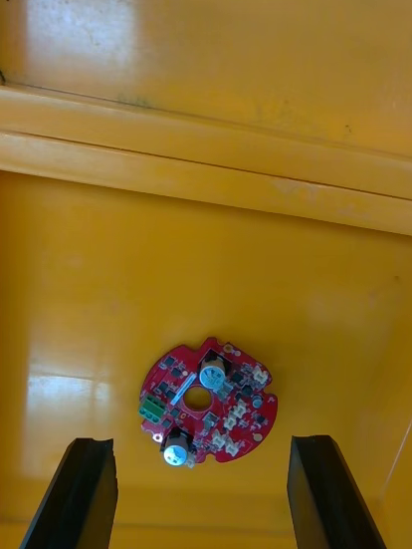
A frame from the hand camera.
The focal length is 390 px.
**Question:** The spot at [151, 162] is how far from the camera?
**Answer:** Depth: 6.1 inches.

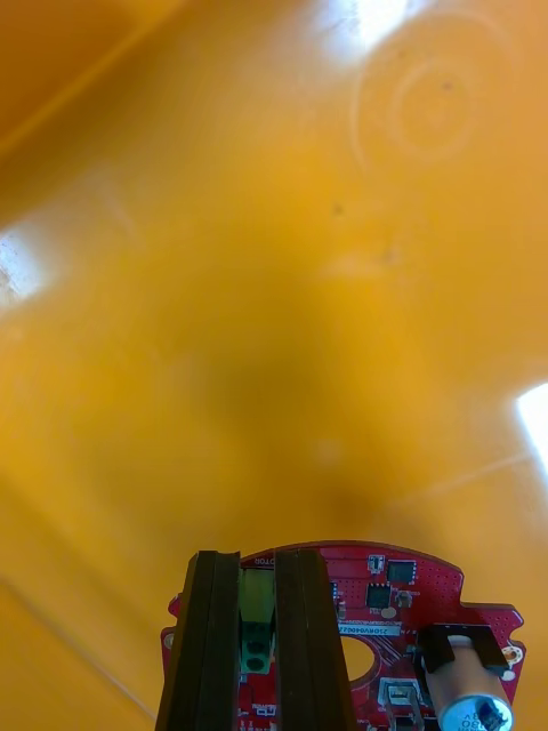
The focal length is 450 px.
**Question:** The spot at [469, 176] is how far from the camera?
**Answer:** Depth: 4.1 inches.

